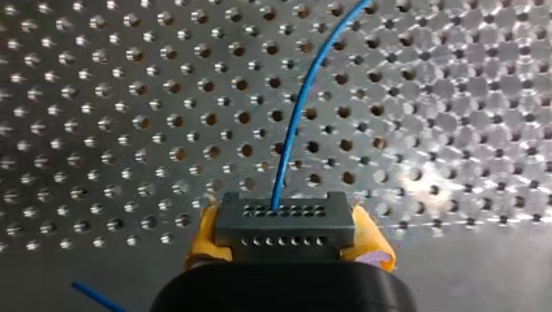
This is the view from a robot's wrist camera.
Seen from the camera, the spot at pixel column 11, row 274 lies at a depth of 23.4cm.
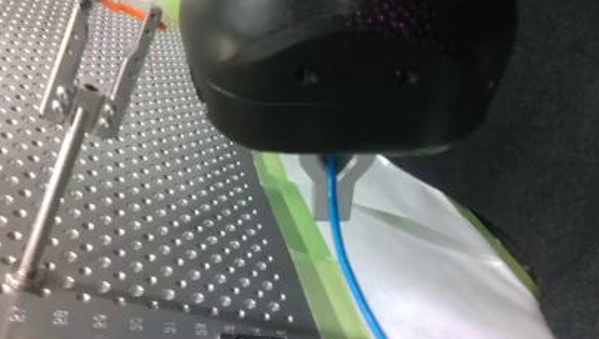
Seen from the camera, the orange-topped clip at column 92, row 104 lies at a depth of 19.9cm.
